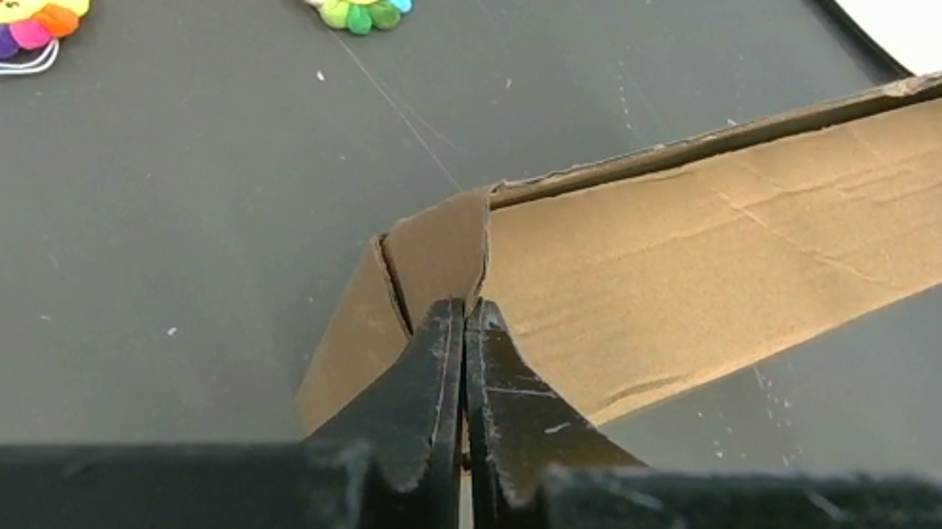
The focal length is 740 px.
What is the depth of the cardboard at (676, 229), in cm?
20.4
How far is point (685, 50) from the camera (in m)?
0.508
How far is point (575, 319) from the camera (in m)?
0.187
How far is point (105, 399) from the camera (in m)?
0.309
